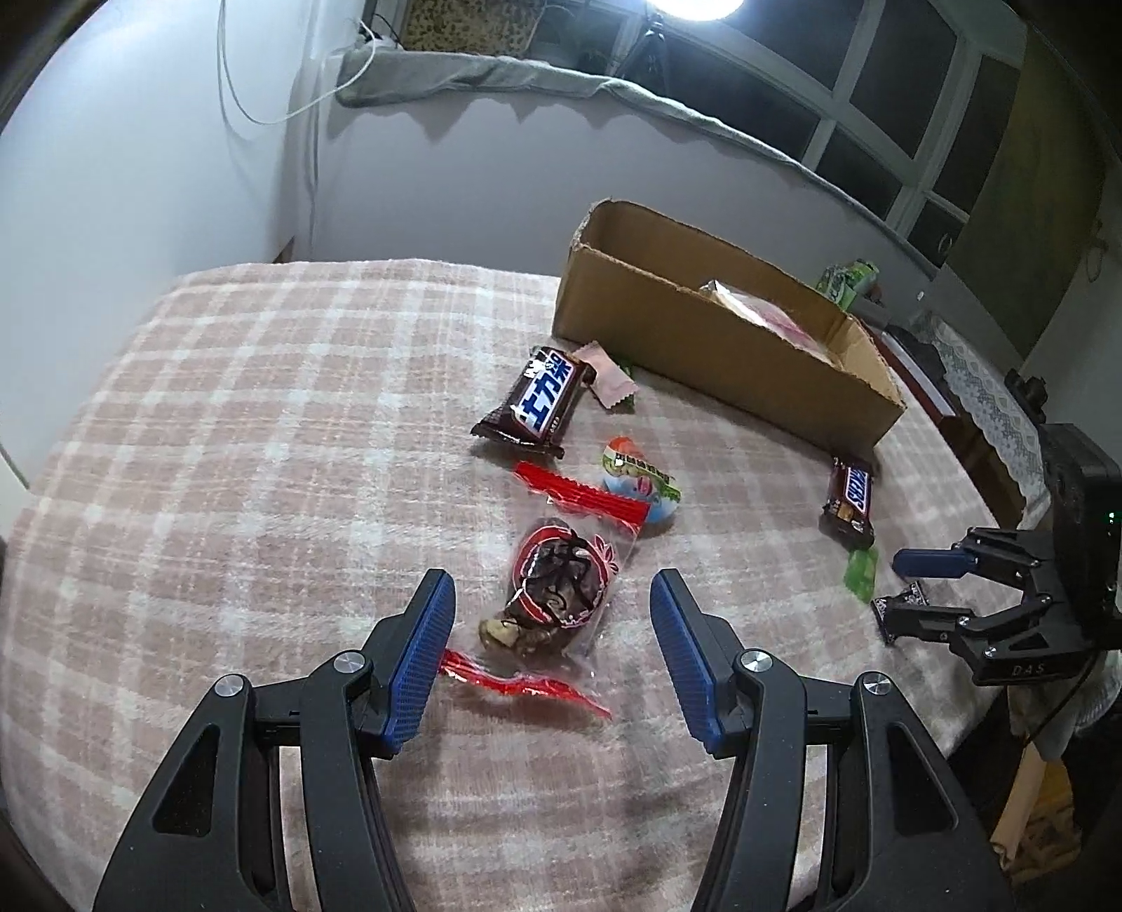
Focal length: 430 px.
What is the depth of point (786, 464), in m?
0.247
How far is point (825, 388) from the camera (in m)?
0.231
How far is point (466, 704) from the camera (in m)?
0.122
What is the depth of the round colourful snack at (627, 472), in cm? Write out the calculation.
Physical size: about 4.1 cm
Endpoints: (604, 450), (671, 512)
Apparent size = sqrt((671 - 604)^2 + (512 - 450)^2) = 91 px
Distance = focal length * physical size / apparent size = 430 * 4.1 / 91 = 19.4 cm
